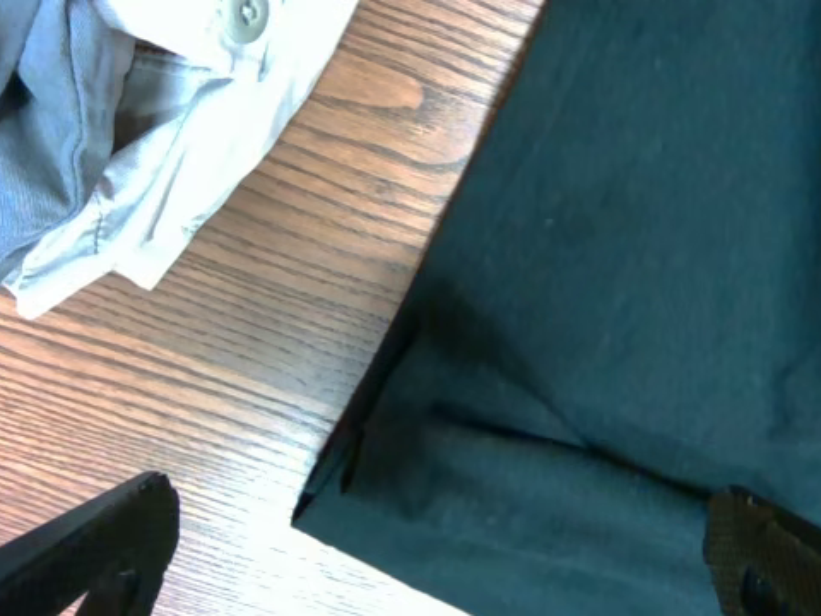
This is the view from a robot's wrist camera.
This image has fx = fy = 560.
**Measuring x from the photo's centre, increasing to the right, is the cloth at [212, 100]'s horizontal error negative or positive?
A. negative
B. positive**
A.

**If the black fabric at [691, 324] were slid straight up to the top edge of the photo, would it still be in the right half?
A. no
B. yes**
B.

